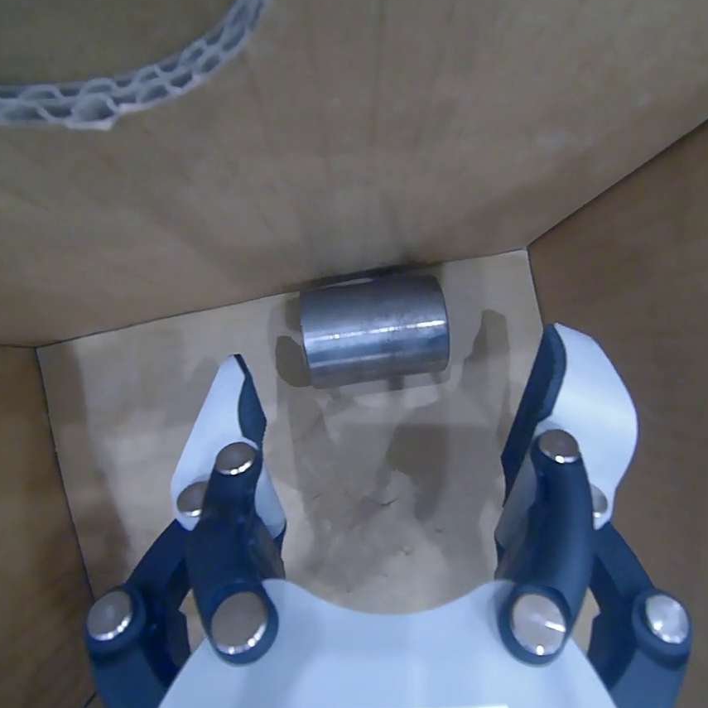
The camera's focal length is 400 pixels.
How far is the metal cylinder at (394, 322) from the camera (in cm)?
14.1
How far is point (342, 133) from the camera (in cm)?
6.6
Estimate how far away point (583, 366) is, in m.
0.095
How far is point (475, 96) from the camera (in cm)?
6.2
